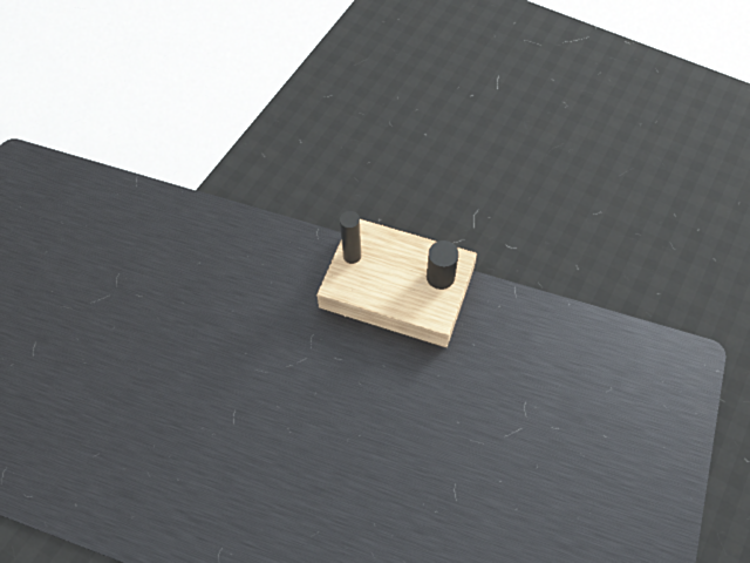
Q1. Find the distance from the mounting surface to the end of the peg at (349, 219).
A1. 5.0 cm

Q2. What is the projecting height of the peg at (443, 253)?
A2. 3.3 cm

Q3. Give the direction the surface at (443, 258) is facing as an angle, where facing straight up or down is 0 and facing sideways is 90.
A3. 0°

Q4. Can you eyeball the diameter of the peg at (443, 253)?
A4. 2.2 cm

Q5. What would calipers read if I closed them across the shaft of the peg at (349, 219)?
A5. 1.4 cm

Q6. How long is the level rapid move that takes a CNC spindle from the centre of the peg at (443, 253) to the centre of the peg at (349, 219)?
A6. 6.9 cm

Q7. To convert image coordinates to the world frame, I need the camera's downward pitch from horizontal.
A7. 61°

